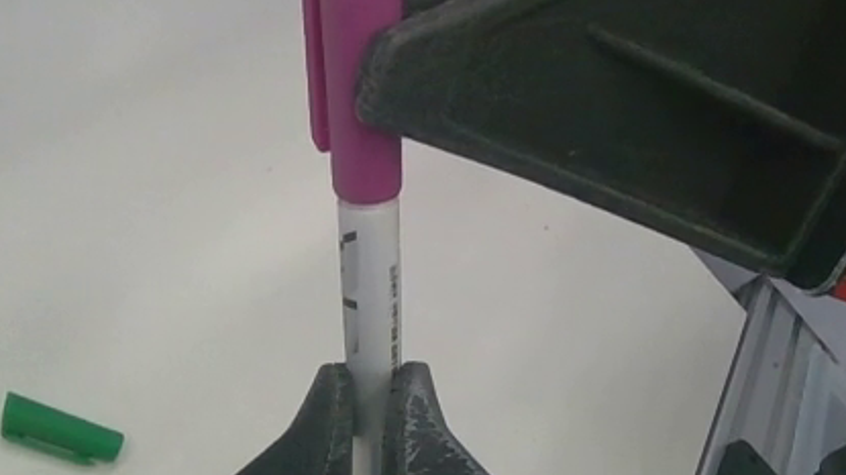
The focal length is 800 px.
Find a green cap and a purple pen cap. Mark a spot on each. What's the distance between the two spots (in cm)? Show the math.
Green cap: pixel (62, 429), depth: about 27.1 cm
Purple pen cap: pixel (351, 58), depth: about 11.3 cm
Offset in the image plane: about 14.4 cm
Depth offset = 27.1 - 11.3 = 15.8 cm
Straight-line distance = sqrt(offset in the image plane^2 + depth offset^2) = sqrt(14.4^2 + 15.8^2) = 21.4 cm
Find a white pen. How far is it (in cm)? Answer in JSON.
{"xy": [369, 272], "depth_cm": 12.8}
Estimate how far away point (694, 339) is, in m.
0.564
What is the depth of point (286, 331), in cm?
35.9
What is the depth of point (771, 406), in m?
0.574
